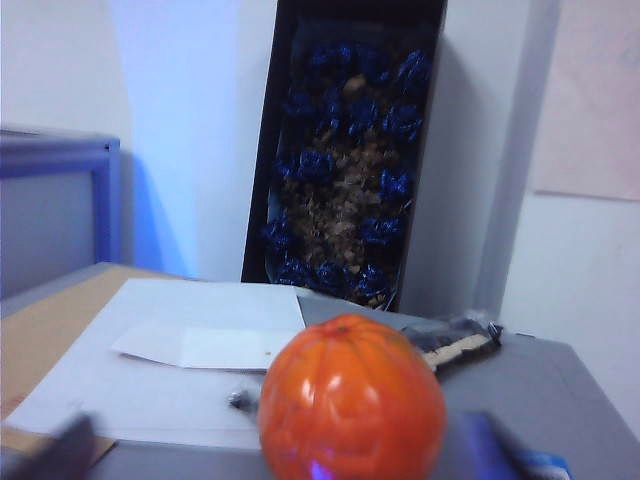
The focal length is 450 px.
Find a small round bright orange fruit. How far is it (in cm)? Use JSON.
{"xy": [352, 405], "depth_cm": 16.4}
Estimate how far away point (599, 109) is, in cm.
45.6
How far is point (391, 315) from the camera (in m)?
0.400
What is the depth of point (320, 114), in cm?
62.3
